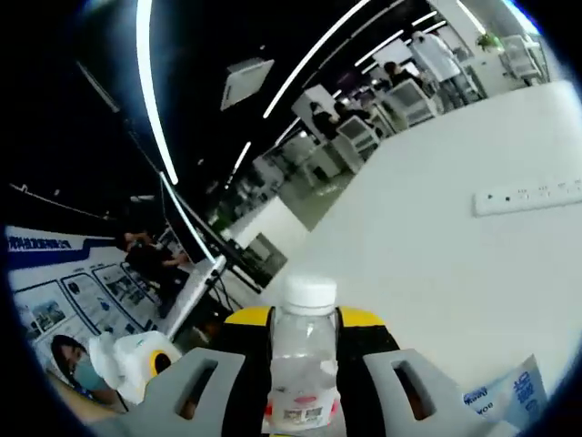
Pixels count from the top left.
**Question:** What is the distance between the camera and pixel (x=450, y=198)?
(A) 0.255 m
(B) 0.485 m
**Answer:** A

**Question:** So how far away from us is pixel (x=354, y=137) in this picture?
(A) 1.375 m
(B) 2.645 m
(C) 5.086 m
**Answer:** B

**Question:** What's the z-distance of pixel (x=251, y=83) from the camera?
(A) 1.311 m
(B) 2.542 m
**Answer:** B

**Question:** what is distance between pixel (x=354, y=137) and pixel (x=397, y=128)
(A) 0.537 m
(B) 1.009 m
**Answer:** B

